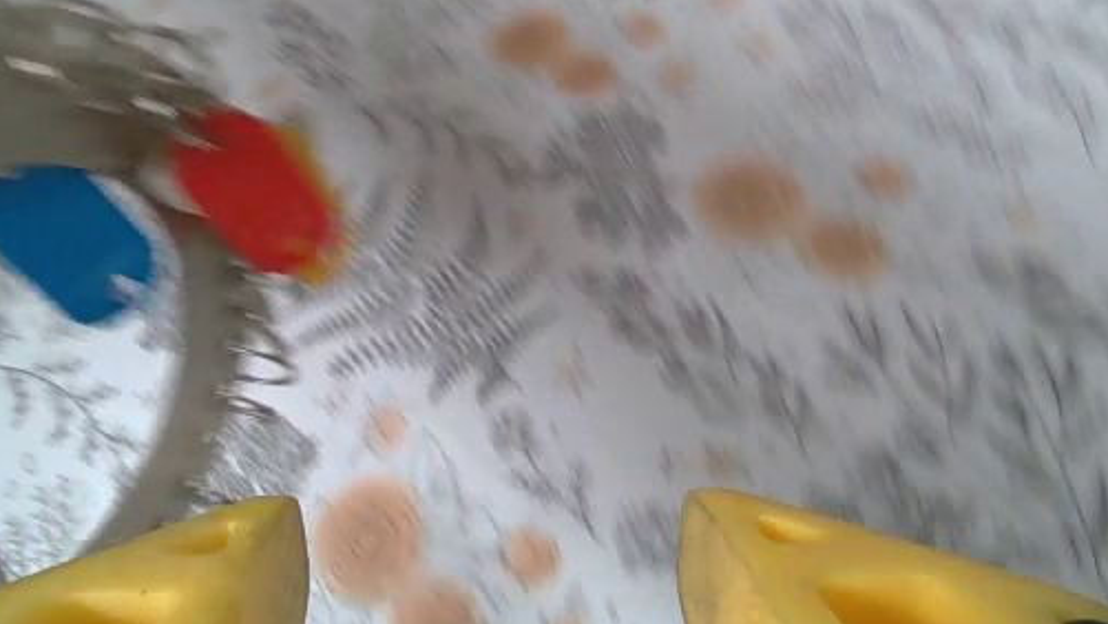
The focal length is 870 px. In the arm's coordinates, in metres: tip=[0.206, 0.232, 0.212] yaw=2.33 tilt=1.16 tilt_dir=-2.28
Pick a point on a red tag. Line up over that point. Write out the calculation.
Red tag: at (257, 182)
Where the gripper would land: below the picture
Error right in the picture ≈ -0.052 m
Error up in the picture ≈ 0.082 m
Picture right, in the arm's axes = (cos(yaw), sin(yaw)) = (cos(2.33), sin(2.33)) = (-0.688, 0.725)
Picture up, in the arm's axes = (-sin(yaw), cos(yaw)) = (-0.725, -0.688)
Move = error right * picture right + error up * picture up = -0.052 * (-0.688, 0.725) + 0.082 * (-0.725, -0.688) = (-0.024, -0.094) m
New position = tip + move = (0.206, 0.232) + (-0.024, -0.094) = (0.182, 0.138) m
Distance to move = sqrt((-0.024)^2 + (-0.094)^2) = 0.097 m
Already lined up (within 0.02 m)? 0.097 >= 0.02, so no
